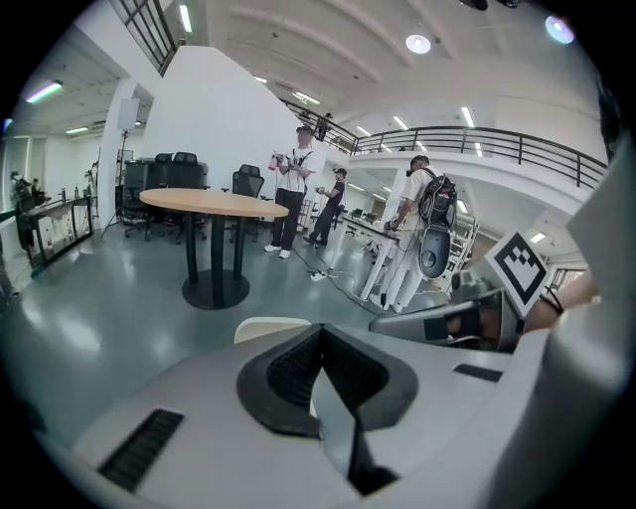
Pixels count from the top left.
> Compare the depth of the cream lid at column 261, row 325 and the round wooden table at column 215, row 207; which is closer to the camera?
The cream lid
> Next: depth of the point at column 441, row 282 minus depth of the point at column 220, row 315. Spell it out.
One thousand eight hundred eighty-six millimetres
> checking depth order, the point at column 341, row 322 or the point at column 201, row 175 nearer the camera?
The point at column 341, row 322
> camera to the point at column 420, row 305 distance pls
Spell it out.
One thousand seven hundred fifty-three millimetres
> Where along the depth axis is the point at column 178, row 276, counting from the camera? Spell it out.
One thousand sixteen millimetres
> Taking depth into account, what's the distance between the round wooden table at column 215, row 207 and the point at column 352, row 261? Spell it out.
Two thousand three hundred millimetres
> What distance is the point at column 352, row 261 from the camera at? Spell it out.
Two thousand five hundred sixty-eight millimetres
